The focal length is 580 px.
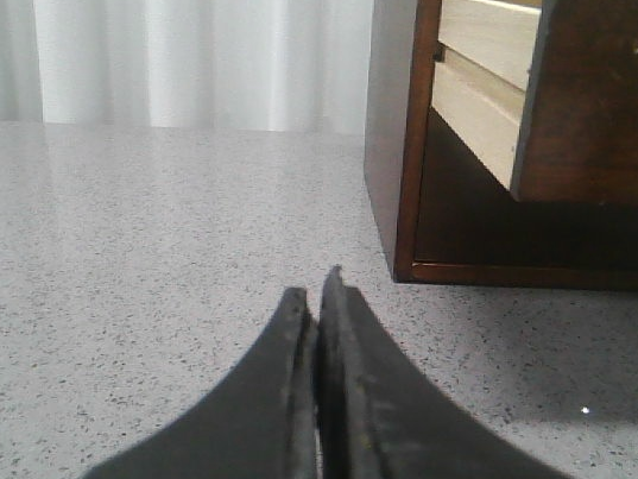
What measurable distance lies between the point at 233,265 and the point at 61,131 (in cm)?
46.1

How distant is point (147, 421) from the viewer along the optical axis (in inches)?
9.94

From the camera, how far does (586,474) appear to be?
9.16 inches

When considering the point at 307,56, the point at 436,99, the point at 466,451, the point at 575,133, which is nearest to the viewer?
the point at 466,451

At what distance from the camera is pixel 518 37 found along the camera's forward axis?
198mm

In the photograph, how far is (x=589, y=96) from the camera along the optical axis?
0.18 m

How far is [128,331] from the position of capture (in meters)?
0.32

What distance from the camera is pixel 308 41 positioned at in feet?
2.42

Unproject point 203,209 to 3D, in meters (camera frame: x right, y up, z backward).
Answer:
(-0.097, 0.025, -0.489)

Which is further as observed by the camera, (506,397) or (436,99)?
(436,99)

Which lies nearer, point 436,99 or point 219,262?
point 436,99

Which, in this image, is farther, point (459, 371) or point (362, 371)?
point (459, 371)

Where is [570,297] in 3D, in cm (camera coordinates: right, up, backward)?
(15.5, -3.6, -36.4)

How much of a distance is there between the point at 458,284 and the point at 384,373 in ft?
0.98

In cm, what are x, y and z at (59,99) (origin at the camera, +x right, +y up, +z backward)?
(-34.3, 18.6, -76.8)

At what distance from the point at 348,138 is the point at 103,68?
33.1 centimetres

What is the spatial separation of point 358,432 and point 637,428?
0.23 meters

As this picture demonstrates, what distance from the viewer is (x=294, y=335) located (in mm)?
102

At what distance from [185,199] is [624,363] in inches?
14.09

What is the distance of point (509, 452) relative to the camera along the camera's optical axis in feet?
0.22

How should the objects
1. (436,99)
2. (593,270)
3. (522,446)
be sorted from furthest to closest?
1. (593,270)
2. (436,99)
3. (522,446)

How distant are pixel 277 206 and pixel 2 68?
1.606 ft

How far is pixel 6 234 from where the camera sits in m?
0.43
